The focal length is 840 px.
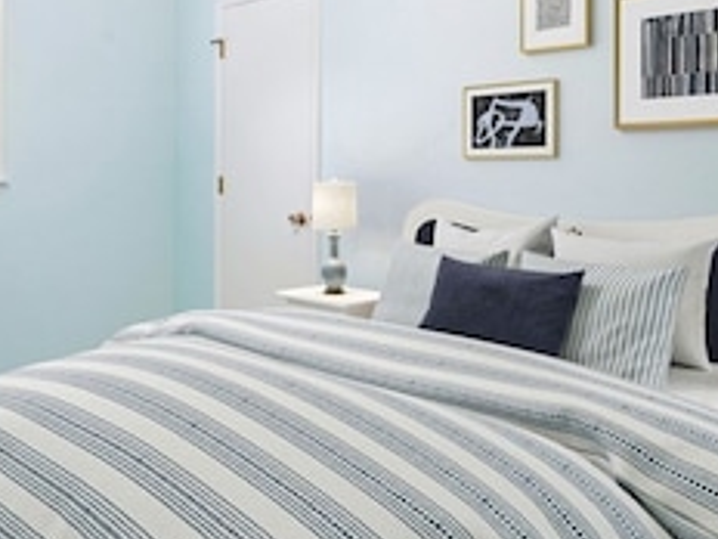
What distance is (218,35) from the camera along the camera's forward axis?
4921 mm

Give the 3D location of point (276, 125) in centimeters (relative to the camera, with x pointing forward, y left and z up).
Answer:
(460, 45, 82)

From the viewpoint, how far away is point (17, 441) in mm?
1792

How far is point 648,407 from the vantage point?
1686 millimetres

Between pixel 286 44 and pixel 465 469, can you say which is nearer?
pixel 465 469

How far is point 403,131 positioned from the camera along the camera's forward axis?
394cm

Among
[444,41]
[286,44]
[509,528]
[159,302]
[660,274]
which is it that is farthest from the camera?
[159,302]

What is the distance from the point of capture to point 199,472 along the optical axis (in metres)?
1.51

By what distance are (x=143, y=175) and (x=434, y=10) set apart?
235 centimetres

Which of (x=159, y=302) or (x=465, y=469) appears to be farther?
(x=159, y=302)

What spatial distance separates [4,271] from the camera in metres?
4.74

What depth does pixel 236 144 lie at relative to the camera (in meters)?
4.87

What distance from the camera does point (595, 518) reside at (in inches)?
55.9

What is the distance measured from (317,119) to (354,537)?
329 cm

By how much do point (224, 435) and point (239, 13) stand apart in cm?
365

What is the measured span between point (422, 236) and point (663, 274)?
135 cm

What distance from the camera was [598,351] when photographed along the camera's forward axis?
2500 mm

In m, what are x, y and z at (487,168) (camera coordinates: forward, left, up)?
(3.60, -0.56, 0.45)

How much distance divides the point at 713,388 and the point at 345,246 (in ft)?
7.06

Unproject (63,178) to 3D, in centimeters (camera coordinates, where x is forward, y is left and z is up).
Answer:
(490, 173, 56)

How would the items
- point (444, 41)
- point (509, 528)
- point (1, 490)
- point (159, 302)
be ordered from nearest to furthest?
point (509, 528) < point (1, 490) < point (444, 41) < point (159, 302)

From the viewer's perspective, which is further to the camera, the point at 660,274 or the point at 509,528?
the point at 660,274

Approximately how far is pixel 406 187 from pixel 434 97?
0.45 m
